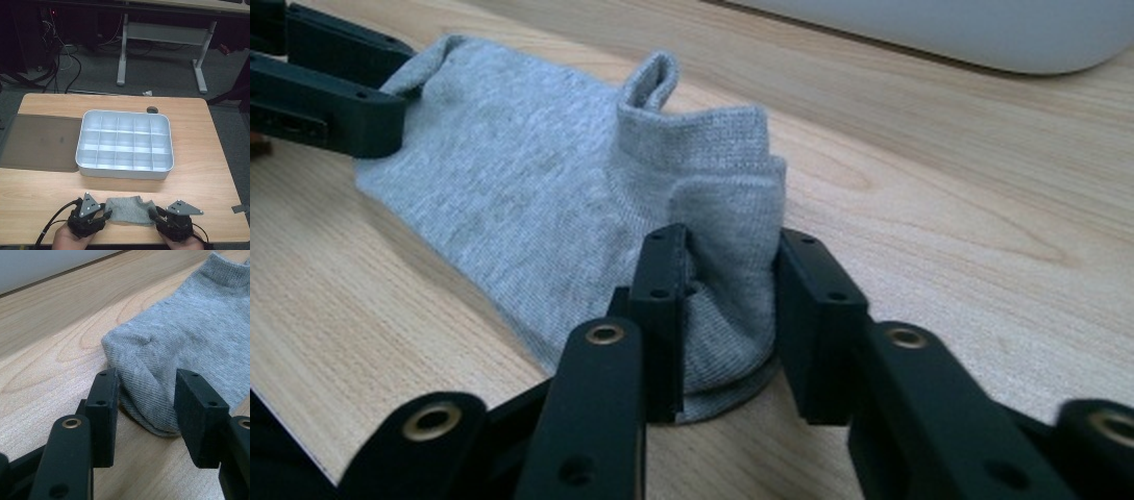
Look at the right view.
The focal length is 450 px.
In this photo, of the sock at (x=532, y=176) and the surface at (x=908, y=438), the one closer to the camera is the surface at (x=908, y=438).
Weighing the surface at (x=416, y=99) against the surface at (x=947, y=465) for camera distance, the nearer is the surface at (x=947, y=465).
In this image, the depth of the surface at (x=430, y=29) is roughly 20.7 cm.
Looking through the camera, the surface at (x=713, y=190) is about 9.1 cm away.
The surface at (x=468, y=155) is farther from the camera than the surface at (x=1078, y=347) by 4.6 cm.
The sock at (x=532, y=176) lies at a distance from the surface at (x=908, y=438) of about 11.2 cm.
